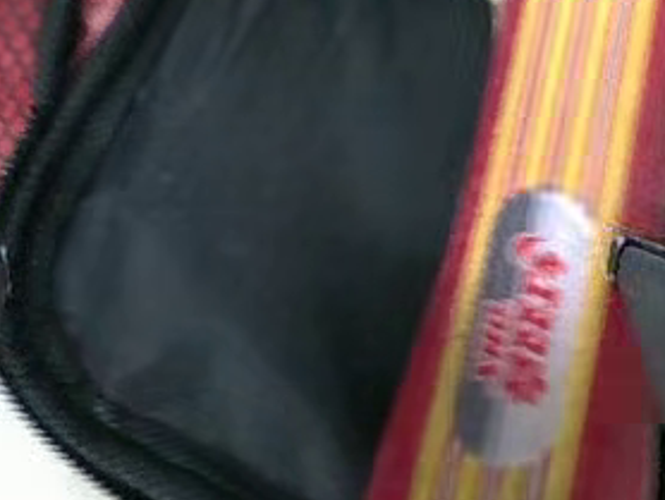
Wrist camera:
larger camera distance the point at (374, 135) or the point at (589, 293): The point at (374, 135)
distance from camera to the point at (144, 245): 5.9 inches
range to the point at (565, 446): 4.4 inches
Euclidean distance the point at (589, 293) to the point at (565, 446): 0.7 inches
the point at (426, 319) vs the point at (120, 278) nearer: The point at (426, 319)
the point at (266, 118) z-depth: 5.9 inches
